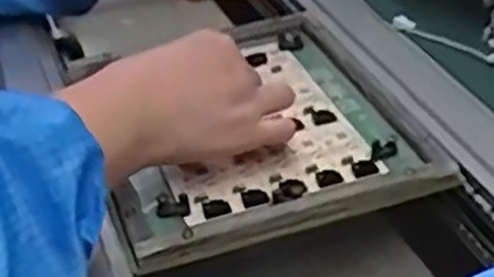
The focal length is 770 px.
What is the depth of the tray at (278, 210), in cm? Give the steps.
Edge pixels: (131, 256), (455, 164)
Actual size ≈ 23.7 cm
Apparent size = √((455 - 131)² + (256 - 164)²) = 337 px
Depth = focal length × actual size / apparent size = 770 × 23.7 / 337 = 54.2 cm
